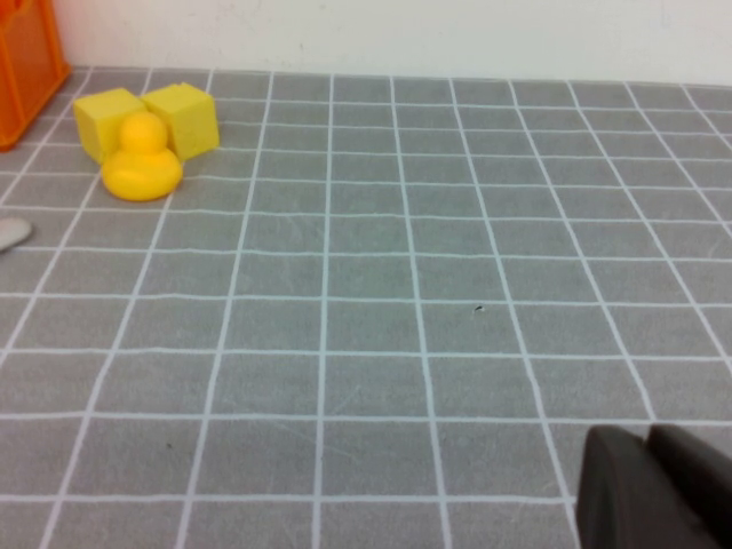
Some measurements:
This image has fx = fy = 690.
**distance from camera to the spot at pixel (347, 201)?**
43.5 centimeters

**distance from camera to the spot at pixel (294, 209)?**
42.5 centimeters

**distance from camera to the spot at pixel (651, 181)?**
47.6 centimeters

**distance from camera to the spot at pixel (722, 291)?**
39.1 centimeters

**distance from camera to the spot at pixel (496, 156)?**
49.0 centimeters

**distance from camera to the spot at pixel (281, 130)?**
49.7 centimeters

